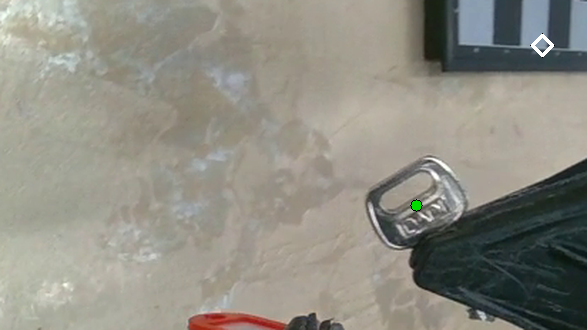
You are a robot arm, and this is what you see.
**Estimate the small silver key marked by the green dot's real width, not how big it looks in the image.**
A grasp on the small silver key marked by the green dot requires a jaw opening of about 1.0 inches.

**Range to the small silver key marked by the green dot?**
The small silver key marked by the green dot sits 6.3 inches from the camera.

